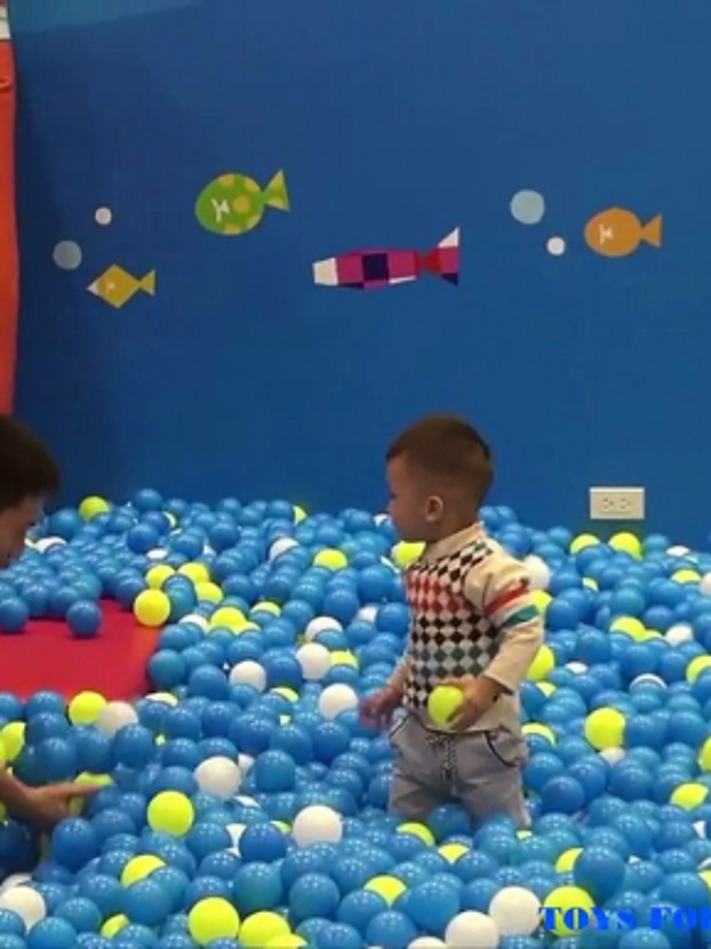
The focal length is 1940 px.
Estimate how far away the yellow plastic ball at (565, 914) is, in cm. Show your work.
Endpoints: (543, 906), (594, 906)
Physical size ~ 5.8 cm
Apparent size = 594 - 543 = 51 px
Distance from the camera = focal length * physical size / apparent size = 1940 * 5.8 / 51 = 220.6 cm
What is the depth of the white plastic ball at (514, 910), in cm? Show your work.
Endpoints: (487, 913), (541, 913)
Physical size ~ 6.0 cm
Apparent size = 541 - 487 = 54 px
Distance from the camera = focal length * physical size / apparent size = 1940 * 6.0 / 54 = 215.6 cm
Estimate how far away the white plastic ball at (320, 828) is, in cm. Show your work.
Endpoints: (291, 825), (343, 825)
Physical size ~ 6.6 cm
Apparent size = 343 - 291 = 52 px
Distance from the camera = focal length * physical size / apparent size = 1940 * 6.6 / 52 = 246.2 cm
